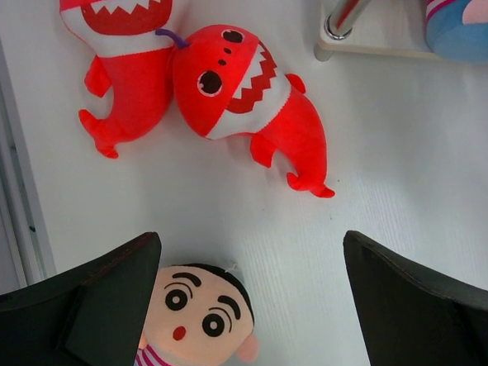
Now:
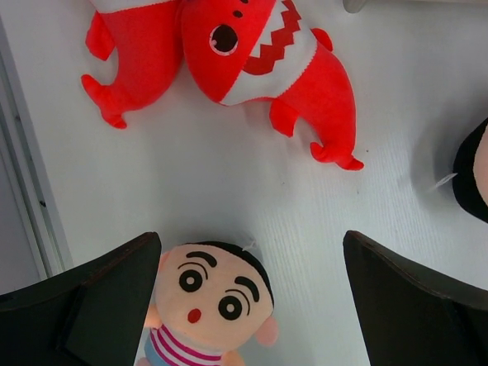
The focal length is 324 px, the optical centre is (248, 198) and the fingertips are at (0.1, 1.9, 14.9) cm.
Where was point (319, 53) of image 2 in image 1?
[293, 95]
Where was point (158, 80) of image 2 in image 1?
[149, 116]
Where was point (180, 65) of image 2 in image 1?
[170, 104]
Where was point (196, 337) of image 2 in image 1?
[181, 354]
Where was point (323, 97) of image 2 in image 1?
[297, 132]
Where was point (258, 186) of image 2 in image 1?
[240, 212]
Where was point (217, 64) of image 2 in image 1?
[203, 104]
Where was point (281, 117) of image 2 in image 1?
[260, 150]
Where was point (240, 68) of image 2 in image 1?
[223, 107]
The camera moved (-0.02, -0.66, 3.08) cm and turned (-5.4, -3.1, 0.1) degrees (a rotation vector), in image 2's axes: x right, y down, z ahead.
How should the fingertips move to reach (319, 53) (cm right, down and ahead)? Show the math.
In image 1: (293, 95)
Lens distortion: small
With the camera's turn undone = (293, 95) rotated by (5.4, 3.1, -0.1) degrees = (313, 59)
Disparity in x = 313 − 319 = -6 px, too small to triangulate
Estimated depth ≈ 29.4 cm
Right of the camera ≈ 6.5 cm
Down from the camera ≈ -13.3 cm
From the fingertips = (right, down, depth) − fingertips = (6.5, -13.3, 29.4) − (0.1, 1.9, 14.9) = (6.4, -15.2, 14.5) cm
Between the fingers? no
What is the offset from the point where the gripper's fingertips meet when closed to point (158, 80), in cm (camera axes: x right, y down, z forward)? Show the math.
In image 1: (149, 116)
Lens distortion: small
With the camera's turn undone = (149, 116) rotated by (5.4, 3.1, -0.1) degrees = (165, 84)
Disparity in x = 165 − 158 = 7 px, too small to triangulate
Estimated depth ≈ 32.6 cm
Right of the camera = (x − centre x) × depth ÷ focal length = (158 − 248) × 32.6 ÷ 324 = -9.1 cm
Down from the camera = (y − centre y) × depth ÷ focal length = (80 − 198) × 32.6 ÷ 324 = -11.9 cm
From the fingertips = (right, down, depth) − fingertips = (-9.1, -11.9, 32.6) − (0.1, 1.9, 14.9) = (-9.2, -13.8, 17.7) cm
Between the fingers? no
